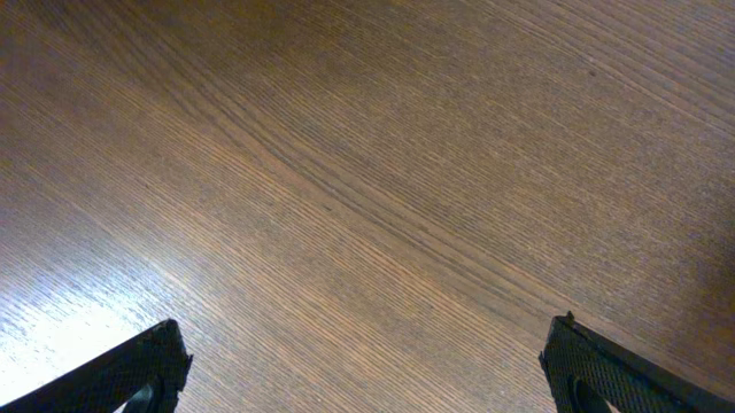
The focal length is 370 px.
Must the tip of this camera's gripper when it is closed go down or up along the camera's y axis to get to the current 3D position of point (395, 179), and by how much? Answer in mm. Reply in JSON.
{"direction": "up", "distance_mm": 52}

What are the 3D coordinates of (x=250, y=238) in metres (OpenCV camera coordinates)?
(-0.080, 0.021, 0.252)

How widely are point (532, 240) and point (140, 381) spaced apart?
0.715ft

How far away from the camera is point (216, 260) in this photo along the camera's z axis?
253mm

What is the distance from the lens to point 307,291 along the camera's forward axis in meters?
0.24

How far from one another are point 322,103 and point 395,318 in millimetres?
153

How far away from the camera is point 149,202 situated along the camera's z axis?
0.26m

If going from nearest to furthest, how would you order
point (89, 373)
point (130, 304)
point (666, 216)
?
point (89, 373) → point (666, 216) → point (130, 304)

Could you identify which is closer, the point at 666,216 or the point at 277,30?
the point at 666,216

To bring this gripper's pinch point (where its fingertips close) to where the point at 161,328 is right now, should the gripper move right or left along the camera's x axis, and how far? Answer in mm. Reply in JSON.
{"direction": "left", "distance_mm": 47}

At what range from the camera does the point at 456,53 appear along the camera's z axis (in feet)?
0.84

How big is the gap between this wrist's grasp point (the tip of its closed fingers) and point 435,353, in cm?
15.4

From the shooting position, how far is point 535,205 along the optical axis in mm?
236

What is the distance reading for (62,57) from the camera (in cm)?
28.6

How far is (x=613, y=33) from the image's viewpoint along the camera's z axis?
0.25 m

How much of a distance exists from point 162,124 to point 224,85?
54 millimetres

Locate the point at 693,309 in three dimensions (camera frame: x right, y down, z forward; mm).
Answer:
(193, 61, 219)

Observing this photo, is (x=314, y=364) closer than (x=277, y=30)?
Yes

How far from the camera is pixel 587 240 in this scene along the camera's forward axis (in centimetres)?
23.0

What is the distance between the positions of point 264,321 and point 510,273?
0.528ft

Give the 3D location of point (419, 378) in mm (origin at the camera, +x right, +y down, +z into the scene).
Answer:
(32, 106, 230)

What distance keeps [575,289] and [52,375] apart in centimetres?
35.3

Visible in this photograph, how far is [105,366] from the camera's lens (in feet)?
0.23

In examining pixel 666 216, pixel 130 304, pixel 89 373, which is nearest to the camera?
pixel 89 373

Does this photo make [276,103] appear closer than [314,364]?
No

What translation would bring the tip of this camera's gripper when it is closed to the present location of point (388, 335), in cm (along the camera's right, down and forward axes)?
(1.4, 4.7, 14.0)

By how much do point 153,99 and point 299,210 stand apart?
0.463 feet
